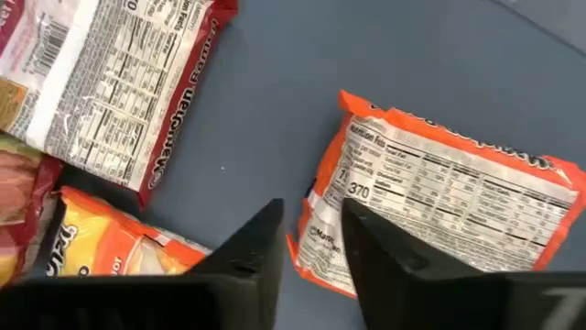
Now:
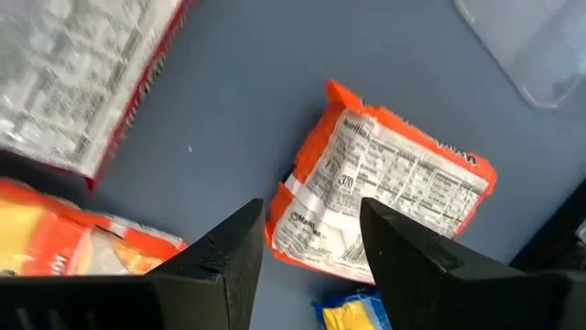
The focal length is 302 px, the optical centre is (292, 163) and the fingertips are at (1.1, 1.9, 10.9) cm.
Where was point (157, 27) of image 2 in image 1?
[178, 65]
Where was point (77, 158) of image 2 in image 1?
[126, 174]
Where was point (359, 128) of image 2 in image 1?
[363, 131]
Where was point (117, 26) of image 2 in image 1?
[150, 69]
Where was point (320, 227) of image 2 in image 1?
[339, 242]
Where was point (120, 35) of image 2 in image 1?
[152, 76]
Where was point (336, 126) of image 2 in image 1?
[346, 134]
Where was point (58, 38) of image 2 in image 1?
[112, 85]
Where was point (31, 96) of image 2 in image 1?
[96, 129]
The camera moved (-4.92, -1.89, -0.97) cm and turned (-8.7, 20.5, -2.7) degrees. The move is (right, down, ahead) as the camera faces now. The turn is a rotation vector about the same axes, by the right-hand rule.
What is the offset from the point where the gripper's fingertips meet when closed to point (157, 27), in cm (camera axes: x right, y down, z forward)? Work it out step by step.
In image 1: (178, 65)
Lens distortion: small
With the camera's turn undone = (178, 65) rotated by (8.7, -20.5, 2.7) degrees = (19, -33)
Parallax in x = 19 − 157 = -138 px
Pixels from centre = 19 − 292 = -273 px
Depth = (focal length × move right − pixels from centre × move ahead) / parallax = (302 × (-4.92) − (-273) × (-0.97)) / (-138) = (-1485.84 − 264.81) / (-138) = -1750.65 / (-138) = 12.7 cm
Right of the camera ≈ -5.8 cm
Down from the camera ≈ -5.9 cm
Offset = (right, down, depth) − fingertips = (-5.8, -5.9, 12.7) − (1.1, 1.9, 10.9) = (-6.9, -7.8, 1.8) cm
Would closing now pinch that exact spot? no
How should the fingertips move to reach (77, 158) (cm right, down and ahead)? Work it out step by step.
In image 1: (126, 174)
Lens distortion: small
With the camera's turn undone = (126, 174) rotated by (8.7, -20.5, 2.7) degrees = (-61, 109)
Parallax in x = -61 − 77 = -138 px
Pixels from centre = -61 − 292 = -353 px
Depth = (focal length × move right − pixels from centre × move ahead) / parallax = (302 × (-4.92) − (-353) × (-0.97)) / (-138) = (-1485.84 − 342.41) / (-138) = -1828.25 / (-138) = 13.2 cm
Right of the camera ≈ -9.5 cm
Down from the camera ≈ -0.3 cm
Offset = (right, down, depth) − fingertips = (-9.5, -0.3, 13.2) − (1.1, 1.9, 10.9) = (-10.6, -2.2, 2.3) cm
Would closing now pinch that exact spot? no
